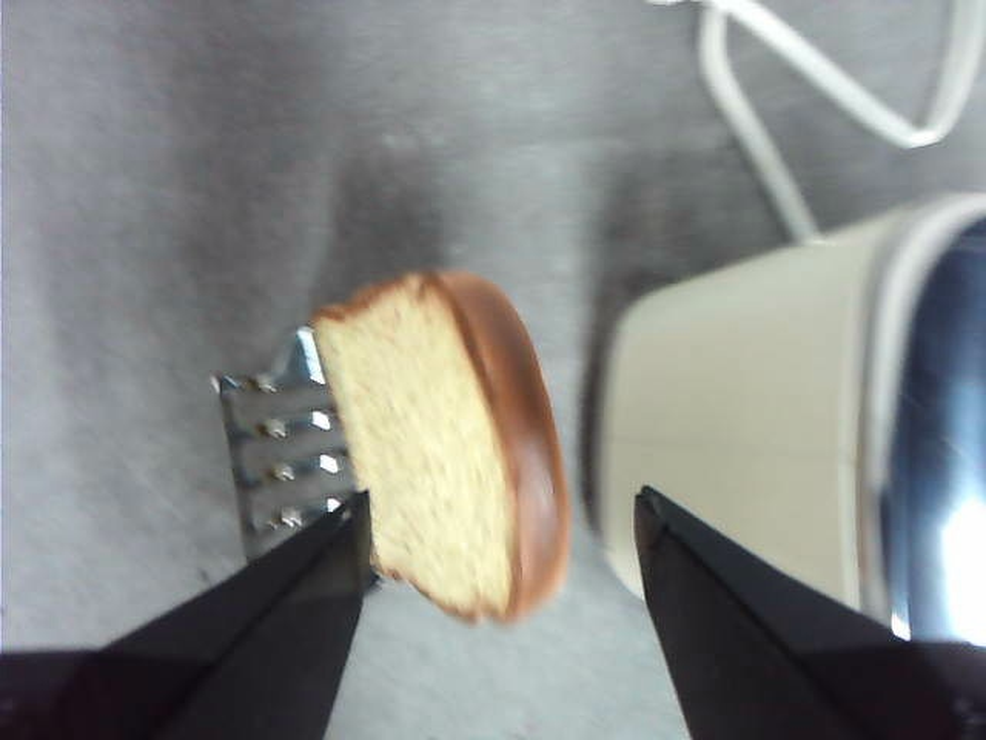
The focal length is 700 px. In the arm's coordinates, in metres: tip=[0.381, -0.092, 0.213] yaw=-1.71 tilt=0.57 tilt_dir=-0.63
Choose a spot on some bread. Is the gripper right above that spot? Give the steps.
Bread: pixel (447, 449)
Spot straight below the gripper: (420, 510)
Offset right in the picture ≈ 0.005 m
Offset up in the picture ≈ 0.018 m
Picture right, in the arm's axes = (cos(yaw), sin(yaw)) = (cos(-1.71), sin(-1.71)) = (-0.139, -0.990)
Picture up, in the arm's axes = (-sin(yaw), cos(yaw)) = (0.990, -0.139)
Move = offset right × picture right + offset up × picture up = 0.005 × (-0.139, -0.990) + 0.018 × (0.990, -0.139) = (0.017, -0.007) m
New position = tip + move = (0.381, -0.092) + (0.017, -0.007) = (0.398, -0.099) m
Distance to move = √(0.017² + (-0.007)²) = 0.018 m
Lined up (within 0.02 m)? 0.018 < 0.02, so yes
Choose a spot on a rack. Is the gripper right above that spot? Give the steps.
Rack: pixel (279, 455)
Spot straight below the gripper: (420, 510)
Offset right in the picture ≈ -0.042 m
Offset up in the picture ≈ 0.018 m
Picture right, in the arm's axes = (cos(yaw), sin(yaw)) = (cos(-1.71), sin(-1.71)) = (-0.139, -0.990)
Picture up, in the arm's axes = (-sin(yaw), cos(yaw)) = (0.990, -0.139)
Move = offset right × picture right + offset up × picture up = -0.042 × (-0.139, -0.990) + 0.018 × (0.990, -0.139) = (0.024, 0.039) m
New position = tip + move = (0.381, -0.092) + (0.024, 0.039) = (0.405, -0.053) m
Distance to move = √(0.024² + 0.039²) = 0.046 m
Lined up (within 0.02 m)? 0.046 ≥ 0.02, so no
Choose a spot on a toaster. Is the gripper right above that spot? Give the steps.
Toaster: pixel (772, 449)
Spot straight below the gripper: (420, 510)
Offset right in the picture ≈ 0.097 m
Offset up in the picture ≈ 0.018 m
Picture right, in the arm's axes = (cos(yaw), sin(yaw)) = (cos(-1.71), sin(-1.71)) = (-0.139, -0.990)
Picture up, in the arm's axes = (-sin(yaw), cos(yaw)) = (0.990, -0.139)
Move = offset right × picture right + offset up × picture up = 0.097 × (-0.139, -0.990) + 0.018 × (0.990, -0.139) = (0.004, -0.099) m
New position = tip + move = (0.381, -0.092) + (0.004, -0.099) = (0.385, -0.191) m
Distance to move = √(0.004² + (-0.099)²) = 0.099 m
Lined up (within 0.02 m)? 0.099 ≥ 0.02, so no
